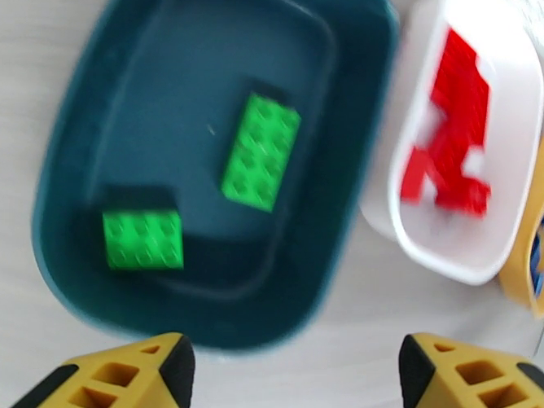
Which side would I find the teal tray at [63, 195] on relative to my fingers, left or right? left
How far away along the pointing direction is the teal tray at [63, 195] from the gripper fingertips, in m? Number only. 0.079
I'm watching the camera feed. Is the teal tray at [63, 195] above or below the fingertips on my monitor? above
